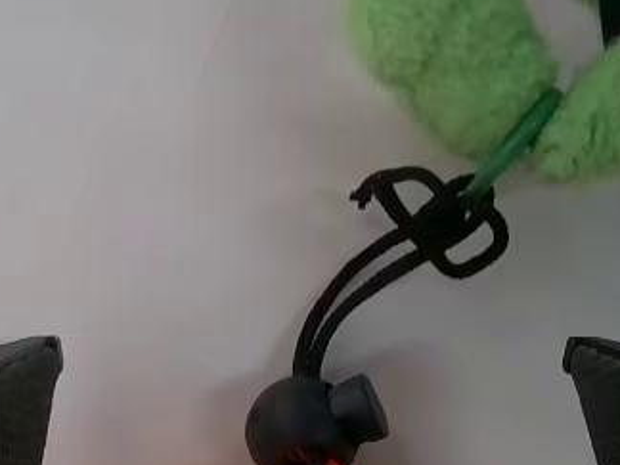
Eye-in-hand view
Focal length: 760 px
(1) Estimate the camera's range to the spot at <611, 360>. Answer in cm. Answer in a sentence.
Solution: The spot at <611, 360> is at a depth of 10cm.
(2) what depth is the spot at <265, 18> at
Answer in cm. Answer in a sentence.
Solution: The z-distance from the camera to the spot at <265, 18> is 15cm.
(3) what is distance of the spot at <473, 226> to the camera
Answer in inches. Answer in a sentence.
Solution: In this image, the depth of the spot at <473, 226> is roughly 5in.
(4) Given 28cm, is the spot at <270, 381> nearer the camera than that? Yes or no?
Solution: Yes
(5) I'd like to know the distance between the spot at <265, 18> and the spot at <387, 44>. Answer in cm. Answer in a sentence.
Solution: The spot at <265, 18> and the spot at <387, 44> sit about 4cm from each other.
